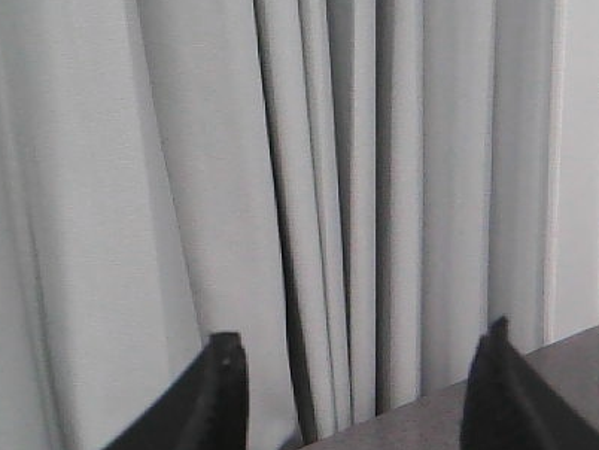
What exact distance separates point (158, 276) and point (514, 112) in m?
0.516

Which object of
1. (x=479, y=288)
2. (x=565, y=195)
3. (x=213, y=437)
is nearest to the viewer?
(x=213, y=437)

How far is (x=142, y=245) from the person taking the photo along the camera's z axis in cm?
63.4

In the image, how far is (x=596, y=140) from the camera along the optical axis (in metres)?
1.006

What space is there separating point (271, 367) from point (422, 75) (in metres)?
0.363

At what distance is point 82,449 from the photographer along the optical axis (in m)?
0.663

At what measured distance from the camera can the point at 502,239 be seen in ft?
3.102

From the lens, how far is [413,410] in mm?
846

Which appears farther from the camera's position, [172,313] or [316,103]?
[316,103]

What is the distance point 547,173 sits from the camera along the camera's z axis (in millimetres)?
966

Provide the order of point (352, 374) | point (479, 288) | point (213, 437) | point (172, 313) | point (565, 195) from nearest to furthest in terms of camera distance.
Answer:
point (213, 437), point (172, 313), point (352, 374), point (479, 288), point (565, 195)

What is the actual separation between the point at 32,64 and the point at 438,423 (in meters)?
0.545

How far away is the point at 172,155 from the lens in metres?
0.686

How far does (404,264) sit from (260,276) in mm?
184

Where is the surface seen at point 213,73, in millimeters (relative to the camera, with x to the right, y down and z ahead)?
(-80, -141, 687)

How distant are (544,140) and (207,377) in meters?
0.929

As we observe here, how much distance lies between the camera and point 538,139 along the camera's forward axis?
947mm

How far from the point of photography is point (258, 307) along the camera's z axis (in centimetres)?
76.2

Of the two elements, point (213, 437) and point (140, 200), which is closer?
point (213, 437)

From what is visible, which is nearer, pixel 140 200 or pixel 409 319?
pixel 140 200

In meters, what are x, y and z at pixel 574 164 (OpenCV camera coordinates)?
(0.379, -0.083, 0.987)

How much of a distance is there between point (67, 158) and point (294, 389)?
0.379 meters

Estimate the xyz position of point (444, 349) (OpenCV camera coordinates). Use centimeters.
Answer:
(18.2, 15.5, 92.0)
